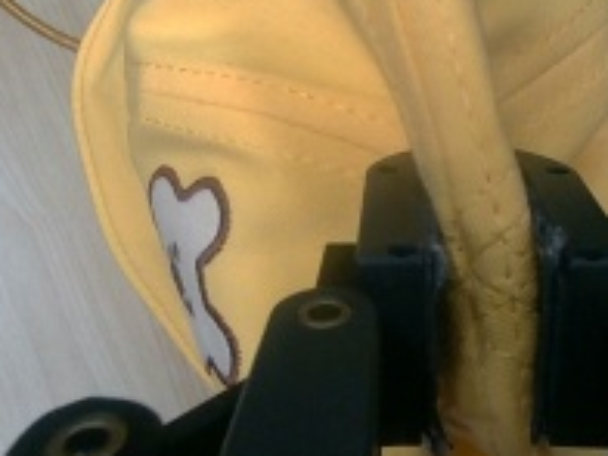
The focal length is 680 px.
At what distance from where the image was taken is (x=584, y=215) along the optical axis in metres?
0.083

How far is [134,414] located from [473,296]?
43 mm

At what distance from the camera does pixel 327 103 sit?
0.401ft

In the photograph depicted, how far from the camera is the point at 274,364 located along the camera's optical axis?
67 mm

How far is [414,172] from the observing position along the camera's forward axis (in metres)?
0.101

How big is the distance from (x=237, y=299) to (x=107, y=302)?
0.282 meters

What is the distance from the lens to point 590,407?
80 mm

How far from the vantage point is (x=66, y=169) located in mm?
414

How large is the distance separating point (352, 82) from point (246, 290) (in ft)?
0.143

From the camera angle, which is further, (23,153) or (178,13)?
(23,153)

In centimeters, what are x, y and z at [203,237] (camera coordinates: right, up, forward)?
(-1.9, -0.2, 13.5)

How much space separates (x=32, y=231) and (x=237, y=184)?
1.013 feet

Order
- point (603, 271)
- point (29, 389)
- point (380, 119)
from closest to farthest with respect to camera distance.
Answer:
1. point (603, 271)
2. point (380, 119)
3. point (29, 389)

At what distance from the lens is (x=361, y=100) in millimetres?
120

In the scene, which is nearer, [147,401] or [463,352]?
[463,352]

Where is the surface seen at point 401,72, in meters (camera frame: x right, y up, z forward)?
(0.012, 0.020, 0.083)

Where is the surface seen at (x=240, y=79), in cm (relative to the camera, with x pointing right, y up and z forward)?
(-1.1, 2.8, 12.7)

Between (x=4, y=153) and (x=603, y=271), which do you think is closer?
(x=603, y=271)

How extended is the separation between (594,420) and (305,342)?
39 millimetres

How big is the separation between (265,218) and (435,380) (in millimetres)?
53

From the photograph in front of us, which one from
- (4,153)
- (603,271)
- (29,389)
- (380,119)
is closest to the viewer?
(603,271)

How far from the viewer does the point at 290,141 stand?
125 millimetres

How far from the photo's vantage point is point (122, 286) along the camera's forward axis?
0.399m
